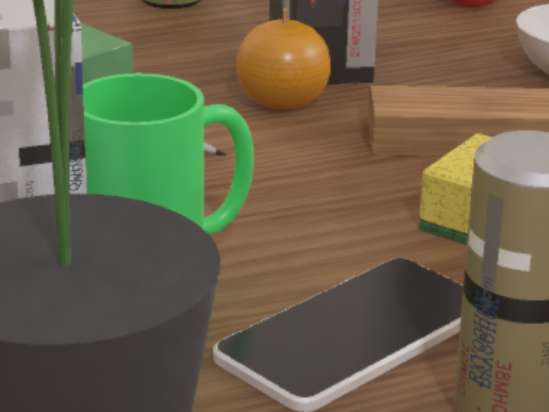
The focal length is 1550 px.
Given 1000 mm, is point (x=546, y=180) nearer the camera than that? (Y/N)
Y

Checking: how far is point (x=371, y=112) from my camera right now in mm? No need to be exact. Tell me briefly.
Depth: 993 mm.

What is the depth value of the block seen at (x=474, y=112) in mm? No need to be exact. Answer in a sentence.
The depth is 974 mm.

